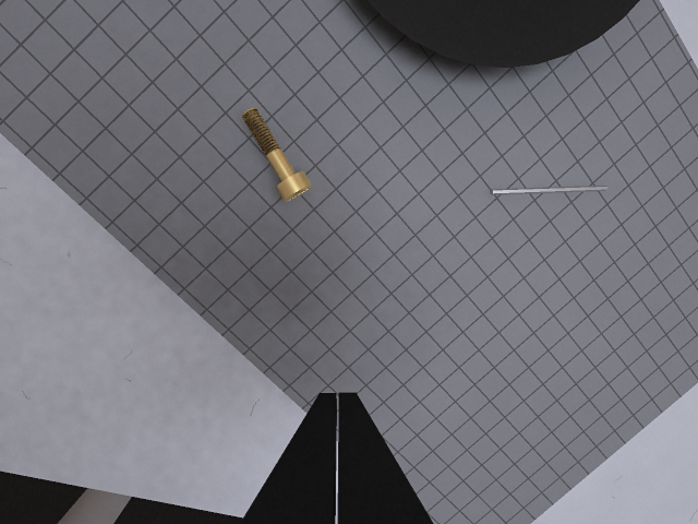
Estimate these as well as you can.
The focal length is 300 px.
Distance between the spot at pixel (528, 500) and the spot at pixel (416, 100) please
1) 12.0 inches
2) 5.7 inches
1
Distance between the bolt @ (276, 157) and the spot at pixel (127, 242) please
1) 7.7 inches
2) 4.1 inches
2
Distance between the spot at pixel (482, 51) and the spot at pixel (430, 197) please
1) 1.5 inches
2) 3.2 inches
2
